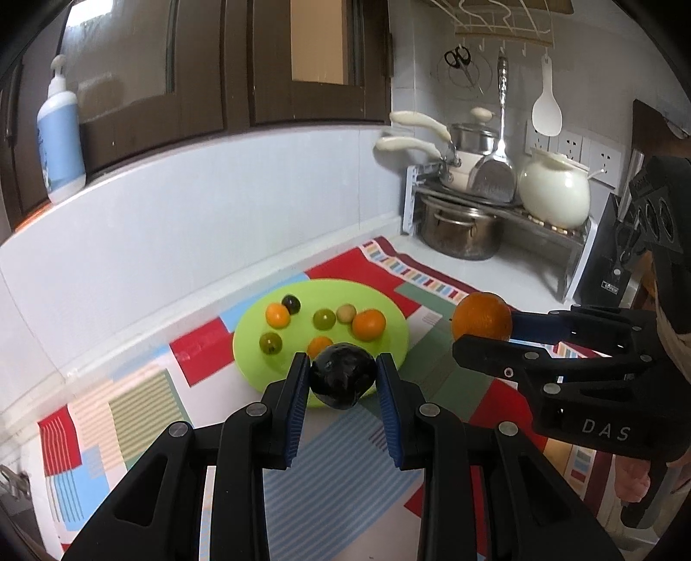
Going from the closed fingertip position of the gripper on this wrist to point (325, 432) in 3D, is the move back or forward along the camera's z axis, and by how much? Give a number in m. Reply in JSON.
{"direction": "forward", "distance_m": 0.104}

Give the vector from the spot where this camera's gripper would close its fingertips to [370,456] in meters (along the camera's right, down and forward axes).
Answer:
(0.026, 0.118, 0.082)

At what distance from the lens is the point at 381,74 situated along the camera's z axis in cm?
44.8

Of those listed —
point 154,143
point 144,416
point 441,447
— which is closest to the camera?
point 441,447

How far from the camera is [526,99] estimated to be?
0.384m

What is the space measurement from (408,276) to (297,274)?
0.192 meters

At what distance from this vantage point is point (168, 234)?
0.271m

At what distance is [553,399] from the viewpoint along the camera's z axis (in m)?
0.063

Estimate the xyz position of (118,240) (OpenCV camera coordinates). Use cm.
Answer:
(-26.2, -6.1, 22.3)

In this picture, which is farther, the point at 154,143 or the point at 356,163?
the point at 356,163

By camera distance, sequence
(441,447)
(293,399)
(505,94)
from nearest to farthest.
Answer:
1. (441,447)
2. (293,399)
3. (505,94)

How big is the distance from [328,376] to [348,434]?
0.531ft

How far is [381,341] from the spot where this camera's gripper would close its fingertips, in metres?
0.197

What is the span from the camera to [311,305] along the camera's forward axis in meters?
0.386

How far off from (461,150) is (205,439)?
0.567 m

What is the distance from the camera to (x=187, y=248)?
0.980 ft

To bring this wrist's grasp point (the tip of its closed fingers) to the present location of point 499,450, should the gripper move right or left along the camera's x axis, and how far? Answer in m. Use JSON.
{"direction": "right", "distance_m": 0.047}

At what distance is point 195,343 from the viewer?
316 mm

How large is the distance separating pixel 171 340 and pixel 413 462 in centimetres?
35.3

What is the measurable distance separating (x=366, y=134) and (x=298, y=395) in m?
0.469

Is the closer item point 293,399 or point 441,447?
point 441,447

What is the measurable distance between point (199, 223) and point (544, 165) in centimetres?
54.4

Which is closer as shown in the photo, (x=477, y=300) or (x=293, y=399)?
(x=293, y=399)

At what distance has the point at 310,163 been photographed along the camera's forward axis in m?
0.377

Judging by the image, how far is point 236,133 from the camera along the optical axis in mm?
329

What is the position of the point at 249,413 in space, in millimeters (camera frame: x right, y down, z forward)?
(-31, 40, 78)

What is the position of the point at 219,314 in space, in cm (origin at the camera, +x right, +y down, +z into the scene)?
(-17.6, 3.2, 35.2)
